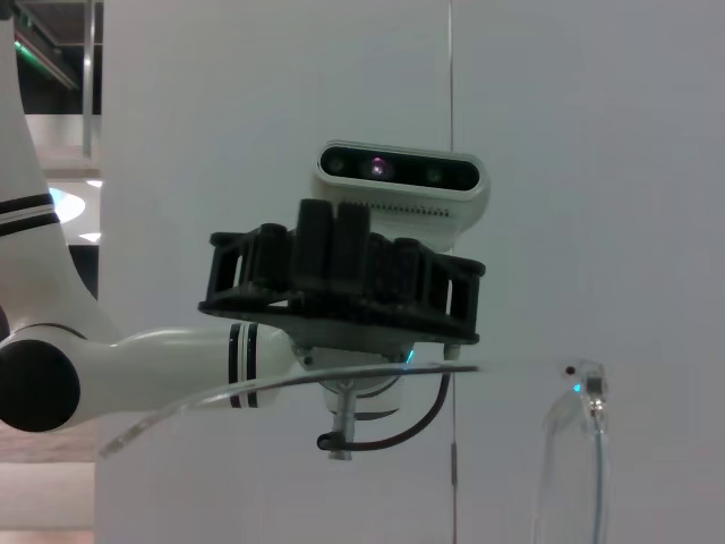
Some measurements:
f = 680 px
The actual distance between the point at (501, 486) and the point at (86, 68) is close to 137.7 inches.
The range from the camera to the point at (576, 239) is 29.2 inches.
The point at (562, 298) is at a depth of 29.1 inches.
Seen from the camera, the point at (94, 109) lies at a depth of 142.3 inches.
